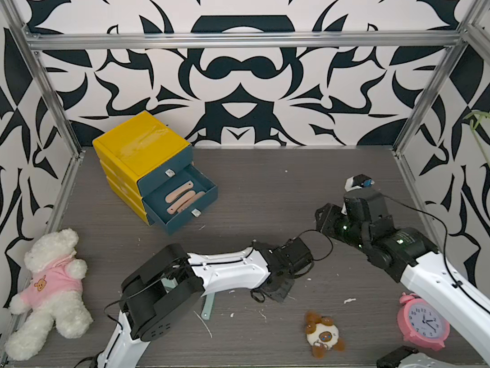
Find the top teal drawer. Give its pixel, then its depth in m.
(179, 164), 0.907 m
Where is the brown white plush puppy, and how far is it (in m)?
(322, 332), 0.802 m
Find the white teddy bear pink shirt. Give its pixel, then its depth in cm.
(40, 244), 88.1 cm
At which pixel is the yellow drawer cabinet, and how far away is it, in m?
(135, 147), 0.933 m
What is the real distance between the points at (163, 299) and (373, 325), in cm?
60.6
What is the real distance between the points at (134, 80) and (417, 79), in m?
0.88
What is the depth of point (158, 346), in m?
0.83
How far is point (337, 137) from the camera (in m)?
1.25
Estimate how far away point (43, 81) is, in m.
1.02
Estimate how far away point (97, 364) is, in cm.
64.5
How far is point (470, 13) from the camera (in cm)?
88.7
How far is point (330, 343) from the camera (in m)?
0.79
